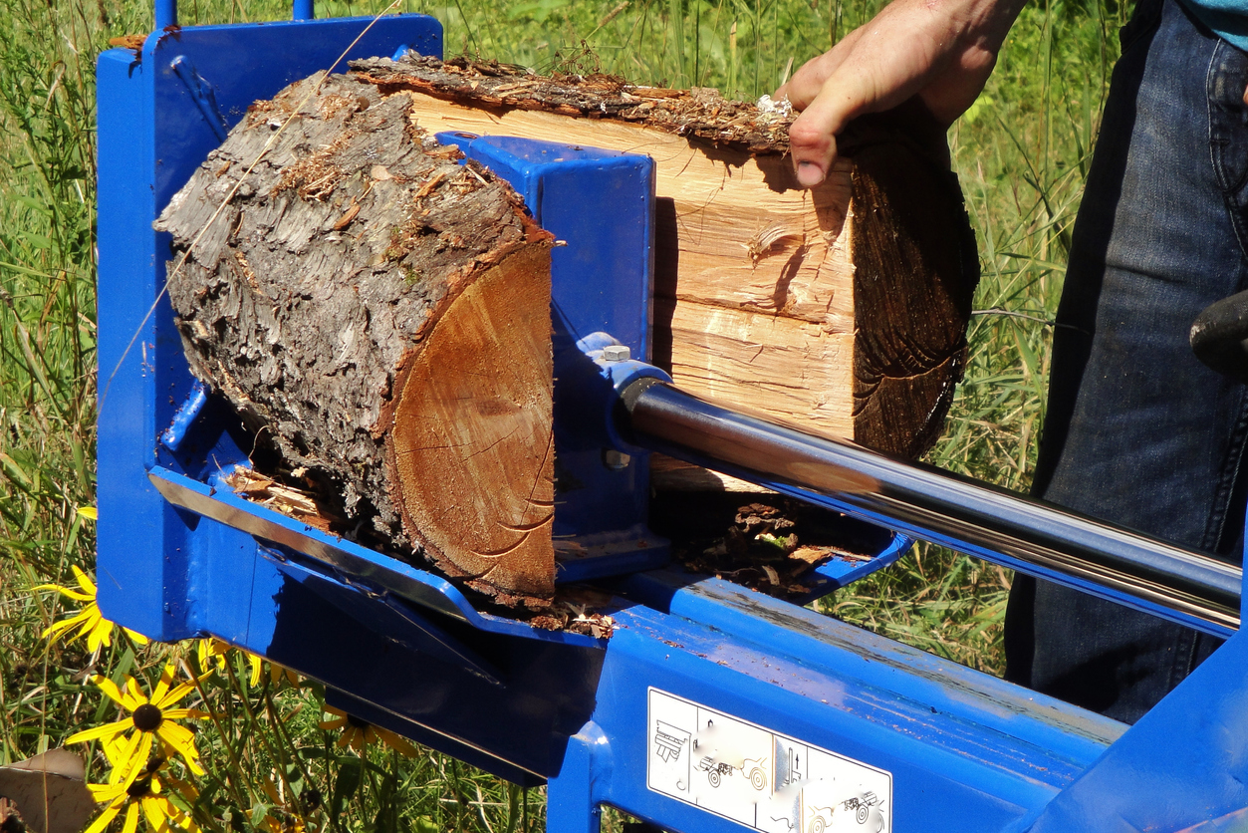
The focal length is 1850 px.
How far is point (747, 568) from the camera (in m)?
1.15
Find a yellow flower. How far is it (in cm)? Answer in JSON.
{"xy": [144, 724], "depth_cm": 130.2}
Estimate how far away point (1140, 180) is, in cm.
126.7
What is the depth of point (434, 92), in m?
1.23
